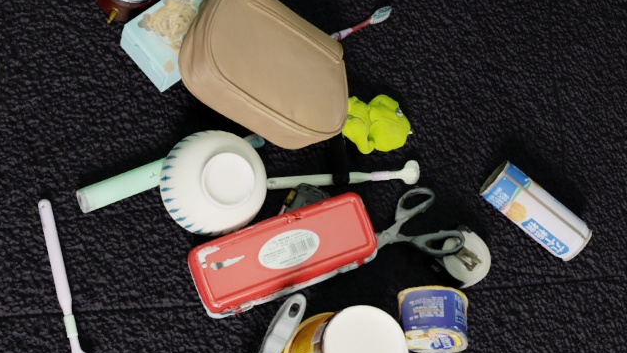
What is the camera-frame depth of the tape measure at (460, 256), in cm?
107.7
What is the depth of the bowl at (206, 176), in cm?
98.6
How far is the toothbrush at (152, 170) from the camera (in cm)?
101.5
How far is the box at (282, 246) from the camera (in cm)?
98.9
